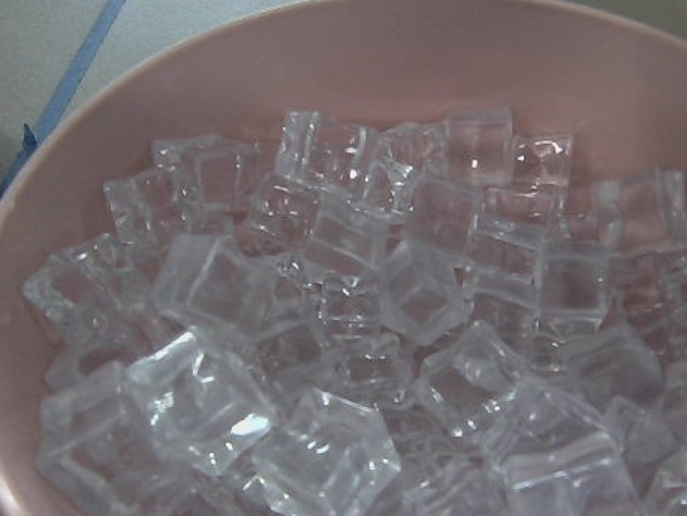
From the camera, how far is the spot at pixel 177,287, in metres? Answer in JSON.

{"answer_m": 0.186}

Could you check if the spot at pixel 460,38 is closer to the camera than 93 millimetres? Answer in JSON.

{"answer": false}

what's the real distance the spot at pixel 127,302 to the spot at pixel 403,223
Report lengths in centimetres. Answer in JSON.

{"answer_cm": 8.6}

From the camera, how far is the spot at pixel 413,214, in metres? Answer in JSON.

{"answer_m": 0.218}

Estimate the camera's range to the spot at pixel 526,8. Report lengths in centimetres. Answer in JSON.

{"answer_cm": 21.6}

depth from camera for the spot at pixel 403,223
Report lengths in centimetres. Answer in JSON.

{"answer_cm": 21.9}

